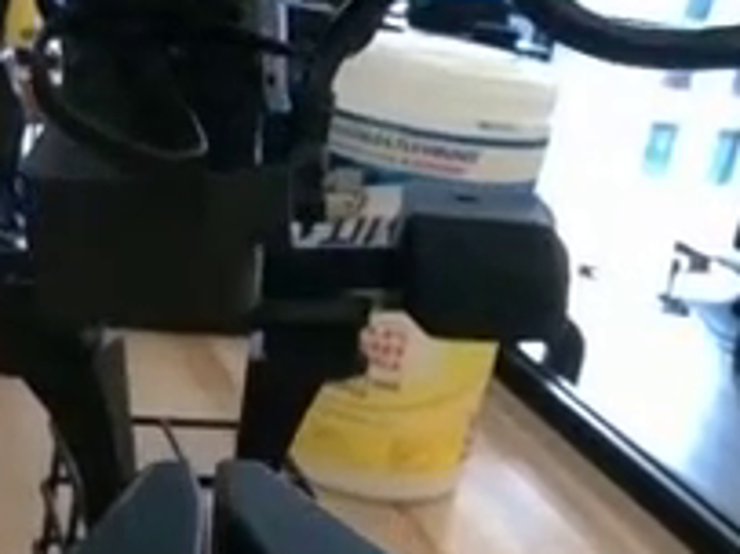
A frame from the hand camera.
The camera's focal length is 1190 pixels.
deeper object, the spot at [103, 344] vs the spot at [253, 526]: The spot at [103, 344]
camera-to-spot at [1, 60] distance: 64 cm
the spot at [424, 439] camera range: 58 cm
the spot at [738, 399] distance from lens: 345 cm
